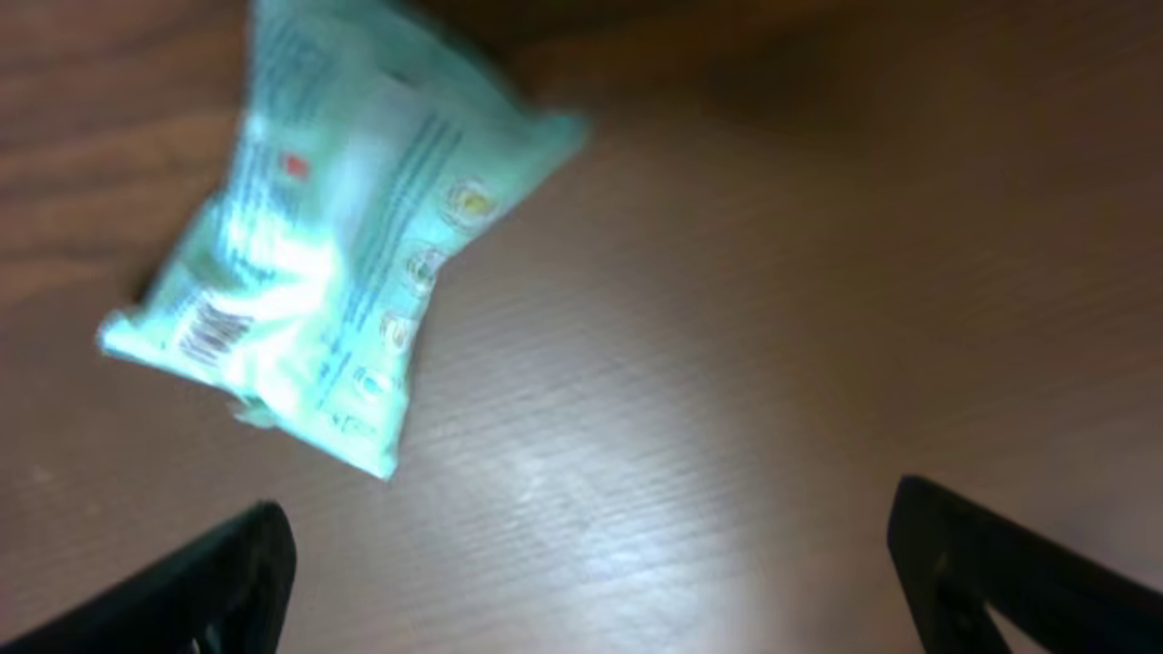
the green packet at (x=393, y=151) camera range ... 5.2 in
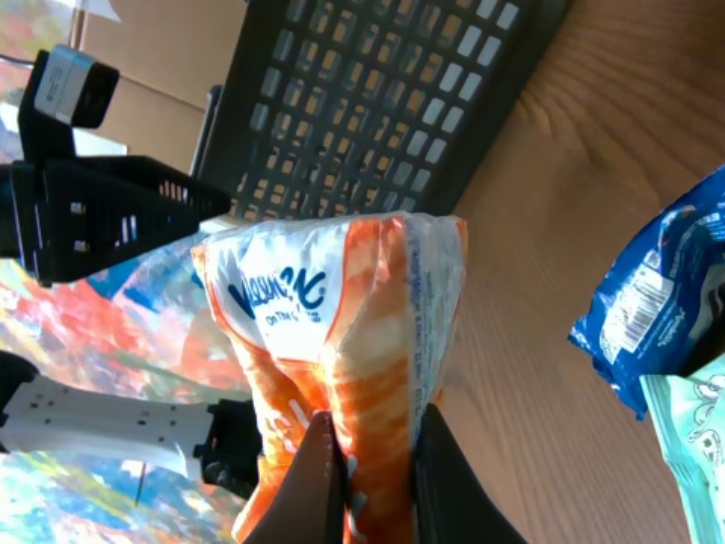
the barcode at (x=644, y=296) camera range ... 8.1 in
